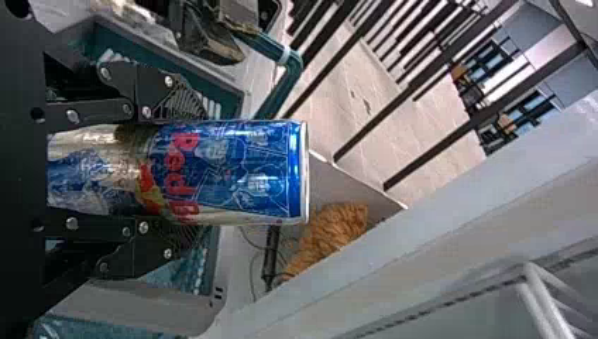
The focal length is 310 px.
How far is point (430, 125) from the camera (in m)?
2.447
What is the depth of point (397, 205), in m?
1.343
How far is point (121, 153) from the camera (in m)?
0.142
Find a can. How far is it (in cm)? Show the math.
Pixel: (216, 173)
Edge pixels: (177, 125), (177, 223)
Apparent size = 223 − 125 = 98 px
Real size ≈ 4.7 cm
Depth = focal length × real size ÷ apparent size = 310 × 4.7 ÷ 98 = 14.9 cm
